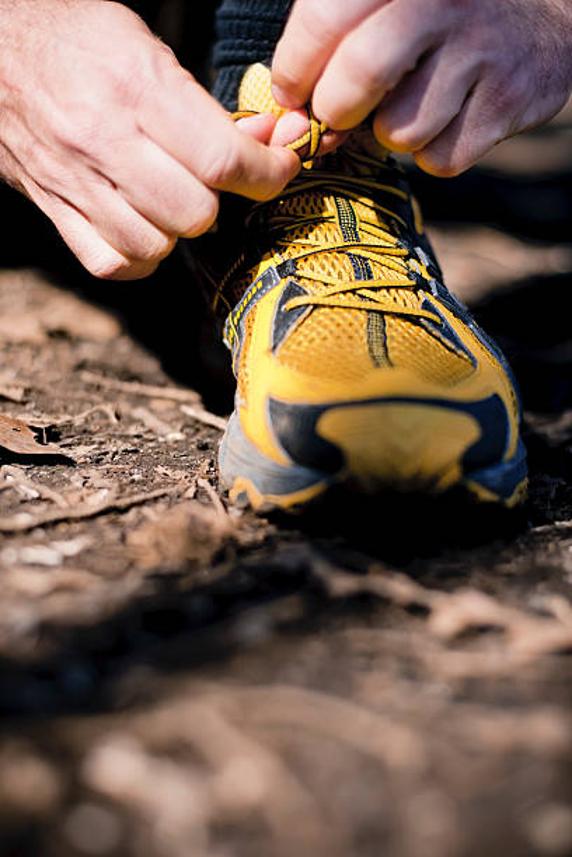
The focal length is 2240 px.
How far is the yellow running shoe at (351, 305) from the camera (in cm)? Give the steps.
Edge pixels: (368, 145), (368, 482)
Physical size across the view ≈ 11.5 cm
Apparent size = 482 − 145 = 337 px
Depth = focal length × physical size ÷ apparent size = 2240 × 11.5 ÷ 337 = 76.4 cm
